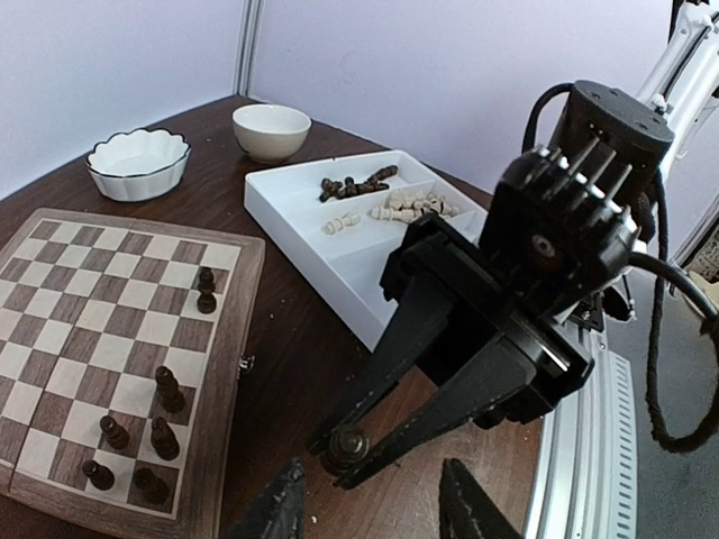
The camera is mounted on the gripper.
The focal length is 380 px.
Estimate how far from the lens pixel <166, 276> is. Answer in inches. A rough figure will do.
12in
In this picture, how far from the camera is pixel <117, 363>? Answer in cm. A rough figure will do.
23cm
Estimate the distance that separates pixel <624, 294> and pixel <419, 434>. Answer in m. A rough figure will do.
0.55m
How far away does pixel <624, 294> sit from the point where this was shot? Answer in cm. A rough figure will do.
51cm
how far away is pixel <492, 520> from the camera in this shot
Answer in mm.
63mm
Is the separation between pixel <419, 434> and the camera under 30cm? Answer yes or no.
Yes
